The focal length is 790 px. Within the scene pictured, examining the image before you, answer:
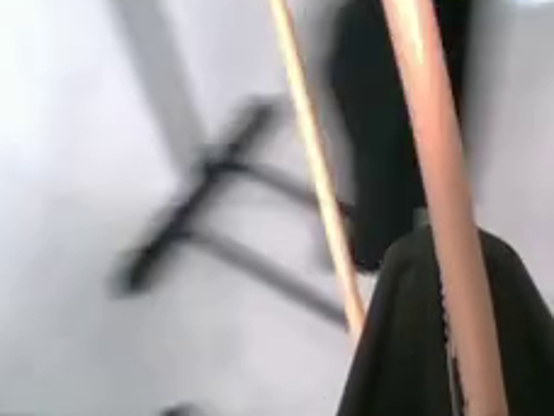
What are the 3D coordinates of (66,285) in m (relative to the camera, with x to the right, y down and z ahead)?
(-0.320, 0.121, 1.259)

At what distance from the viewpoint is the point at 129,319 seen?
122.2cm

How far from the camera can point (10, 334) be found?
1.230 m

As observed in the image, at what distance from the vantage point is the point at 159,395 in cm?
116.2

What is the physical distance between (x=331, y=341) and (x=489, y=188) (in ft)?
1.213

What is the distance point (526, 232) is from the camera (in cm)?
124.1

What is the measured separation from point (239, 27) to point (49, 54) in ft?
1.098

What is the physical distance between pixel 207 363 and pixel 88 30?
0.666 m

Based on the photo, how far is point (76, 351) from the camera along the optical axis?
3.958 ft

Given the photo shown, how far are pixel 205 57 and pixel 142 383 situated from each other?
1.952 ft

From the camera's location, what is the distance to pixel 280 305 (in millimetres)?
1212

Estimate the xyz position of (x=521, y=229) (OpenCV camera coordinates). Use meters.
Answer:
(0.395, 0.034, 1.242)

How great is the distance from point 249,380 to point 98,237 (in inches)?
13.49

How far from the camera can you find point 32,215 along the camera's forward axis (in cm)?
132.2

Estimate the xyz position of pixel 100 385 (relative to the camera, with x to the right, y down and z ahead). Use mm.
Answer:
(-255, 260, 1177)

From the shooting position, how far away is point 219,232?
1.280m

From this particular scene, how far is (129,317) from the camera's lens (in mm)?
1225
